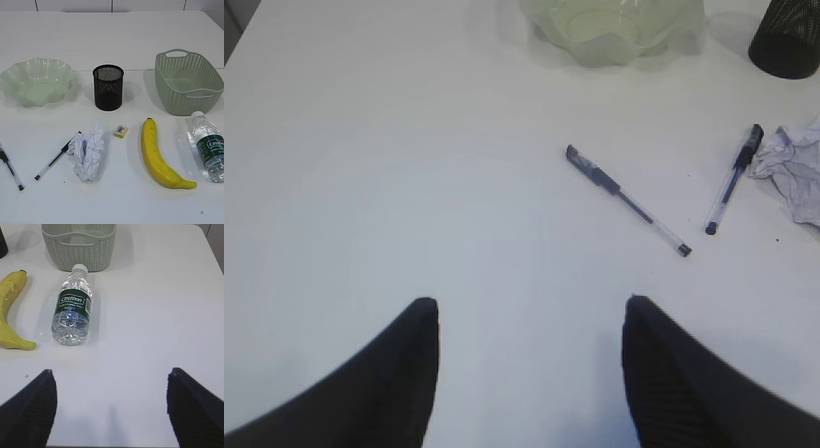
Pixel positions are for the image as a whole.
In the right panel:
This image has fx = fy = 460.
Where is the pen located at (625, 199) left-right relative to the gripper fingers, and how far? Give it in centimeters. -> right 9 cm
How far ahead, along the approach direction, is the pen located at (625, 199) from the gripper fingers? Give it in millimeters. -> 292 mm
